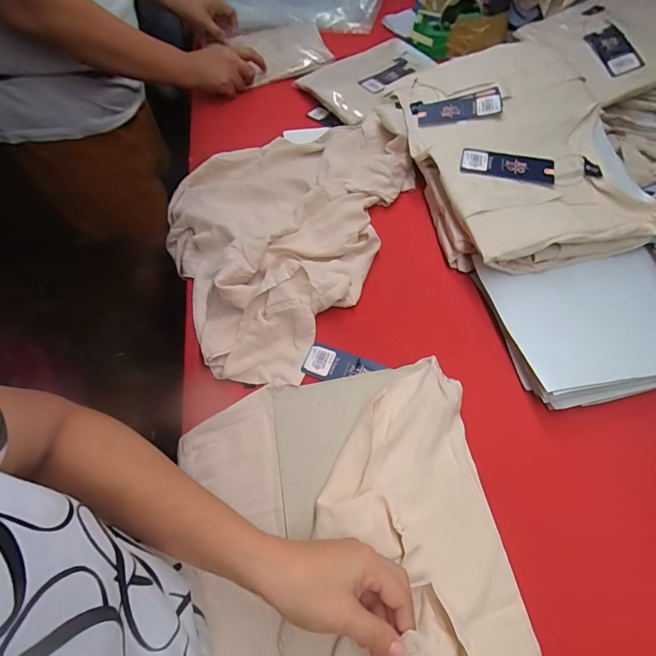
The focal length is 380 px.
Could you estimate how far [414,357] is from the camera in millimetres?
488

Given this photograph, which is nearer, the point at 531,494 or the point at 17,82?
the point at 531,494

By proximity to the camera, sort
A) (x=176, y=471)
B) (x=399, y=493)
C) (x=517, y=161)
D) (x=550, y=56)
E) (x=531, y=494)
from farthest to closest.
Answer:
(x=550, y=56)
(x=517, y=161)
(x=531, y=494)
(x=399, y=493)
(x=176, y=471)

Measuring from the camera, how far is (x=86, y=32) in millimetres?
588

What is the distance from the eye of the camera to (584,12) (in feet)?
2.219

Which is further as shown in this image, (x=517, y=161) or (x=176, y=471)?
(x=517, y=161)

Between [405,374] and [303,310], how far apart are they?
0.150m

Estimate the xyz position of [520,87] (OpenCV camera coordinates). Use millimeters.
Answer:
(296, -369, 582)

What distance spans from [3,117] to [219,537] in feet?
2.770

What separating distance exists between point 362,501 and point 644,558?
29.6cm

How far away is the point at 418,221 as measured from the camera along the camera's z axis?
0.579 metres

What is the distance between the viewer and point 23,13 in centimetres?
57.0

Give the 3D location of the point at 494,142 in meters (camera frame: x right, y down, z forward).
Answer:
(0.238, -0.265, 0.542)

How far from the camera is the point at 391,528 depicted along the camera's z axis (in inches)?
14.03

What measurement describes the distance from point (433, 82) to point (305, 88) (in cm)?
26.9

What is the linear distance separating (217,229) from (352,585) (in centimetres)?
47.4

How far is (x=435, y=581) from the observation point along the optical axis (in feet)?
1.147

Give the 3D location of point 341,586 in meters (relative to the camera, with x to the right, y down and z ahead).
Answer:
(0.010, 0.183, 0.269)

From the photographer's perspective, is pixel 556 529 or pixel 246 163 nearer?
pixel 556 529

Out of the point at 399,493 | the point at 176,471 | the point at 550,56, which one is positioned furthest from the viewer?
the point at 550,56

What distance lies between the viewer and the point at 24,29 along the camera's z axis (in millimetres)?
595

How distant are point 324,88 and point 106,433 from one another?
748mm

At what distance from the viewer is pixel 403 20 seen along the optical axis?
0.970m
